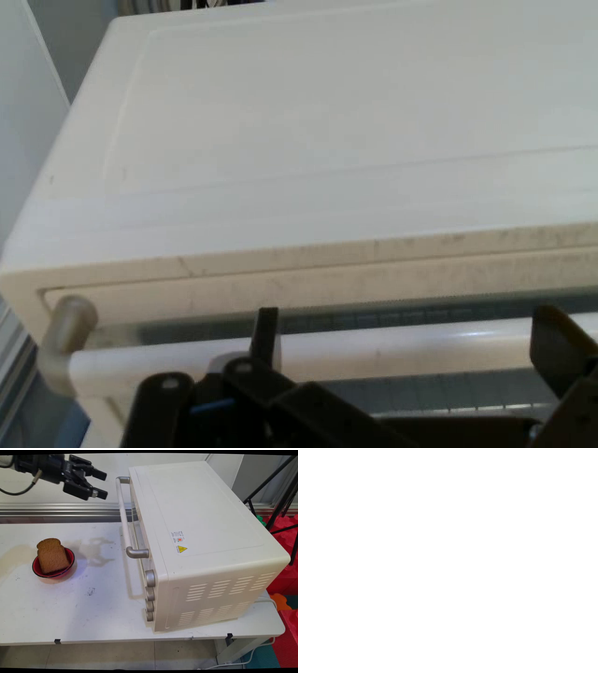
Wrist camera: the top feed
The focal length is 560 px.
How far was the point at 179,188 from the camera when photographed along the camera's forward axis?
1.091 ft

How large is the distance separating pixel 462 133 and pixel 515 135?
30mm

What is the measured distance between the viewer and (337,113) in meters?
0.367

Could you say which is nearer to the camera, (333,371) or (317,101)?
(333,371)

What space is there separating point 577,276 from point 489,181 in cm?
7.0

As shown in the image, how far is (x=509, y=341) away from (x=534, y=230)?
2.39 inches

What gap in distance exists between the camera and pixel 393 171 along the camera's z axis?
32.7 centimetres

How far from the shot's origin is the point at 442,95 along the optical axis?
371 mm

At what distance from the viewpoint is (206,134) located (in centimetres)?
36.6

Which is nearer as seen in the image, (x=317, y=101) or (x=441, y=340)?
(x=441, y=340)

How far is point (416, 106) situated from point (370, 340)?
16.8cm

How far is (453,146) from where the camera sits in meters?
0.338

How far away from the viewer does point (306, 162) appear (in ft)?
1.111

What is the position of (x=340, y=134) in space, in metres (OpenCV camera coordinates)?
(0.026, -0.055, 0.352)

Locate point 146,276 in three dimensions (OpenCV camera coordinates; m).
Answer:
(-0.081, 0.028, 0.299)

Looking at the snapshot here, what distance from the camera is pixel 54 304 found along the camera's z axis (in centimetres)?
30.7

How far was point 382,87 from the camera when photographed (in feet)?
1.258

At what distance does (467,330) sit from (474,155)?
110 mm

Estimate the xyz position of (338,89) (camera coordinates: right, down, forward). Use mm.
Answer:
(27, -92, 387)

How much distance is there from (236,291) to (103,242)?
7.6 centimetres
